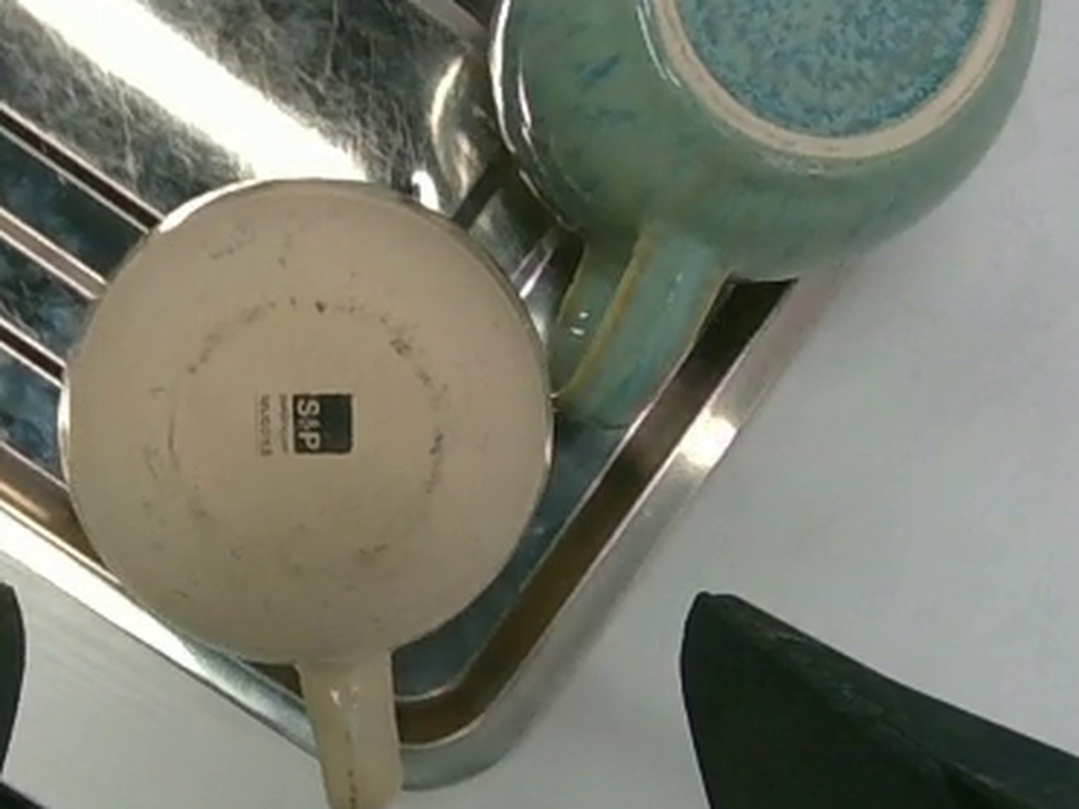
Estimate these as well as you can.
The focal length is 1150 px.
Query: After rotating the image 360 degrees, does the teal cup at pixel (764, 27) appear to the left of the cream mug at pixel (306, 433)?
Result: No
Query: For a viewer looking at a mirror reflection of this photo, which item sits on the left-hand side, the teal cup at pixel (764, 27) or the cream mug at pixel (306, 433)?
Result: The teal cup
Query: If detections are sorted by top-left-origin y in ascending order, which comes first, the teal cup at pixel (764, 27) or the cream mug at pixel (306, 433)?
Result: The teal cup
